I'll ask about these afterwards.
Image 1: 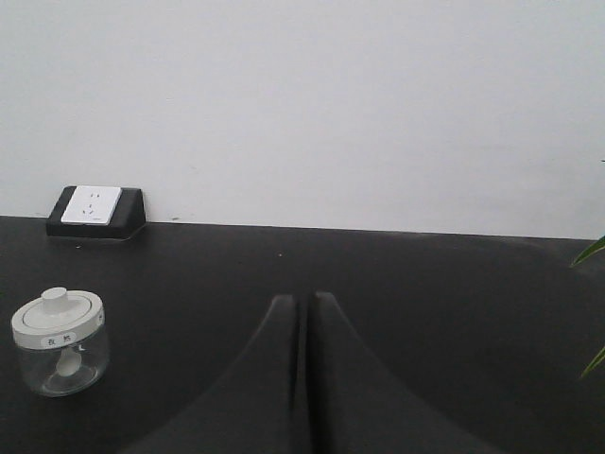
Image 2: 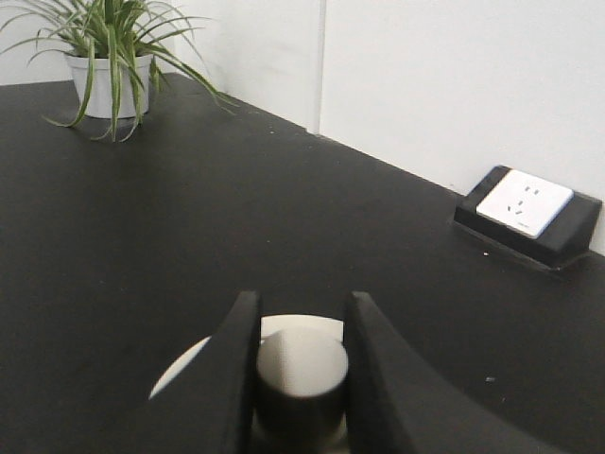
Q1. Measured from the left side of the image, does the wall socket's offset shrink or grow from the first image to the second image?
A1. grow

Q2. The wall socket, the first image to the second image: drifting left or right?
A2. right

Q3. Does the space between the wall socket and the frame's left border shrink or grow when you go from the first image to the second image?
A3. grow

